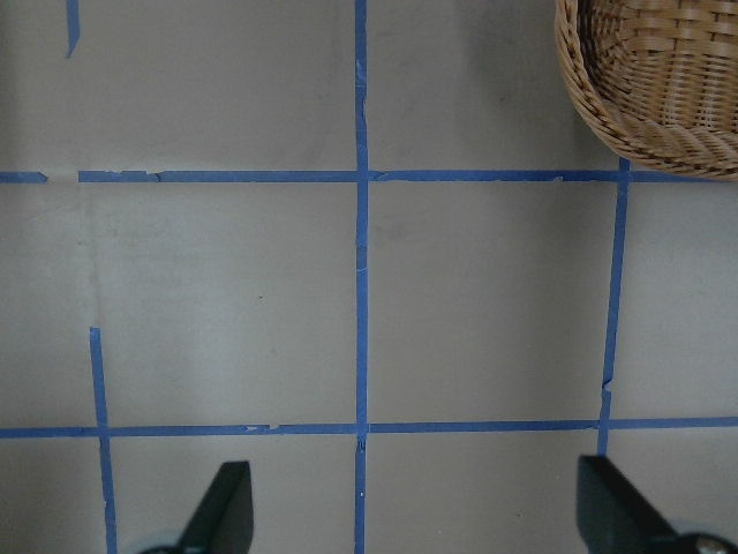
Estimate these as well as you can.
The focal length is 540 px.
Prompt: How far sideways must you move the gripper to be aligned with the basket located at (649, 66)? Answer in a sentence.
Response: My estimate is 0.224 m right.

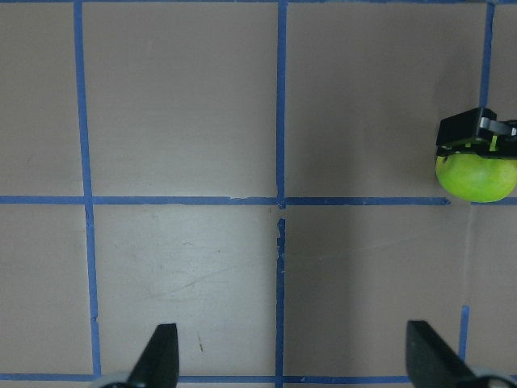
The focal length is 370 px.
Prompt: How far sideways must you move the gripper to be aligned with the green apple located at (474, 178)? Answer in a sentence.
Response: My estimate is 0.213 m right.

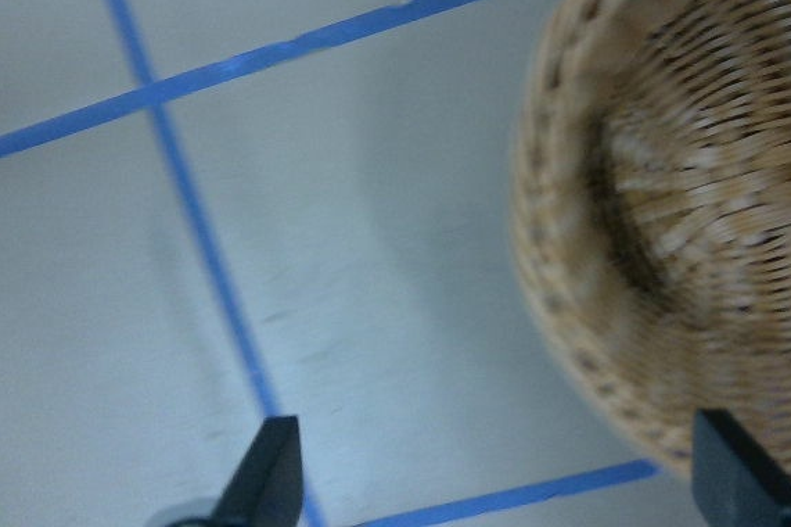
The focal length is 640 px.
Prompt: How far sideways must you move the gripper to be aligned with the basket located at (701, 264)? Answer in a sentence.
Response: My estimate is 0.098 m right.

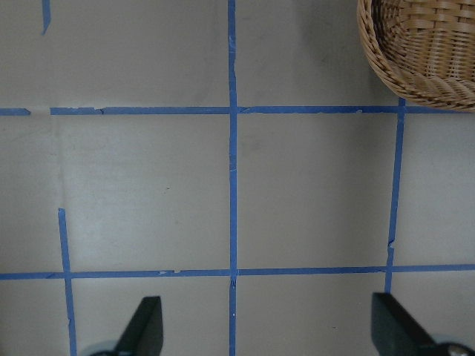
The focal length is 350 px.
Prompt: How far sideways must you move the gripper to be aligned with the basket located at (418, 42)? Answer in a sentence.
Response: My estimate is 0.224 m right.

